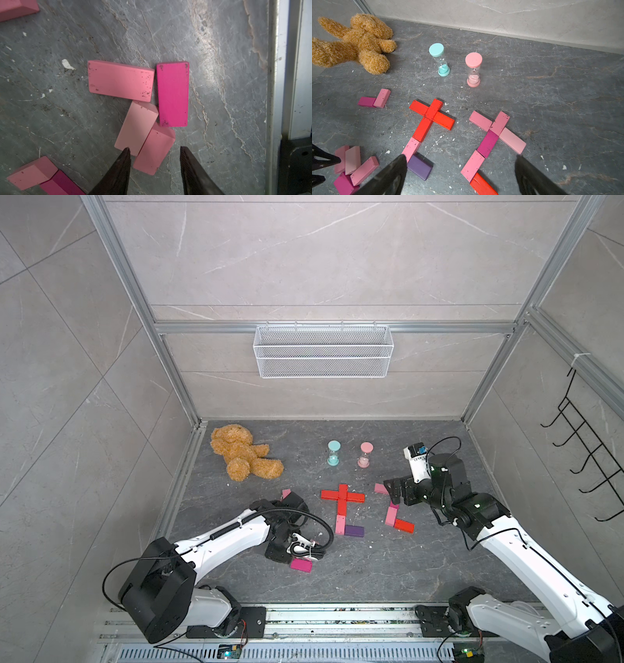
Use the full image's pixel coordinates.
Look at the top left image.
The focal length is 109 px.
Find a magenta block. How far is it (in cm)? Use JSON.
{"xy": [172, 94], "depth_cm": 10.2}
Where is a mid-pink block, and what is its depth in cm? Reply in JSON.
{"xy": [151, 156], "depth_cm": 13.0}
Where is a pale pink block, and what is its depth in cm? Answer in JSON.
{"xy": [136, 128], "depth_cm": 11.9}
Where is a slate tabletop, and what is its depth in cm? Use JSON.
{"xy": [219, 67], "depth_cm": 10.6}
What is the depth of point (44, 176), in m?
0.149
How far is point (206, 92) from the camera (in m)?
0.114
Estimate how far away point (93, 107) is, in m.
0.128
